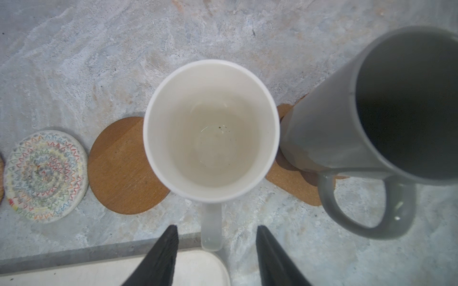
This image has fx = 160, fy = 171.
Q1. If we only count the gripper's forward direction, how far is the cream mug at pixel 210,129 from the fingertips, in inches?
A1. roughly 4.8in

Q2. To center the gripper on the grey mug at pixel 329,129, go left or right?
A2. right

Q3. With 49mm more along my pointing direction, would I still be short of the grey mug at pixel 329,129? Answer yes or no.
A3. no

